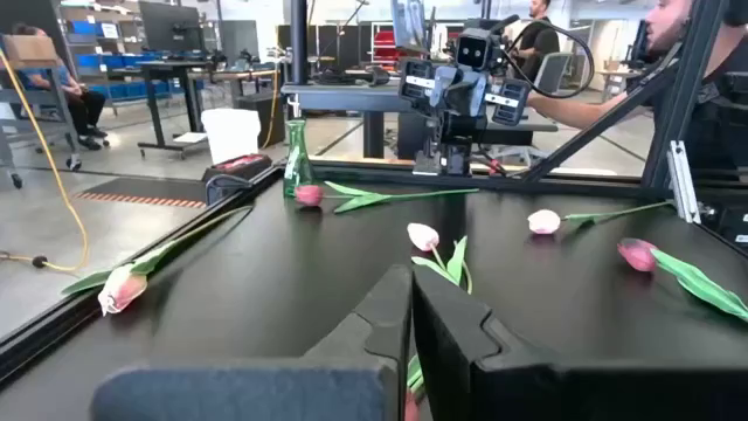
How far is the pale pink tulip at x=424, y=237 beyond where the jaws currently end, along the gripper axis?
36.1 cm
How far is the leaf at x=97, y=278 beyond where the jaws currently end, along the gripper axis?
24.6 cm
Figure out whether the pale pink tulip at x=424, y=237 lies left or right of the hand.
Right
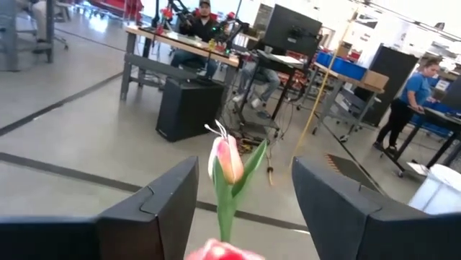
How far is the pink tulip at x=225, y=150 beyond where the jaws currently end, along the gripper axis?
10.4 cm
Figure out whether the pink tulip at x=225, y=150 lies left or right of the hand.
Left
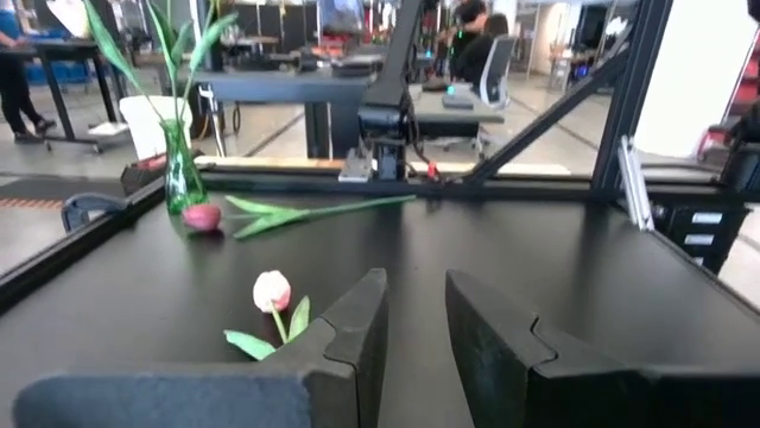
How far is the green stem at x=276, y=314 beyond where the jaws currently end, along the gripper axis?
19.1 cm
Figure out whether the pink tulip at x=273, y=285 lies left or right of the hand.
Left
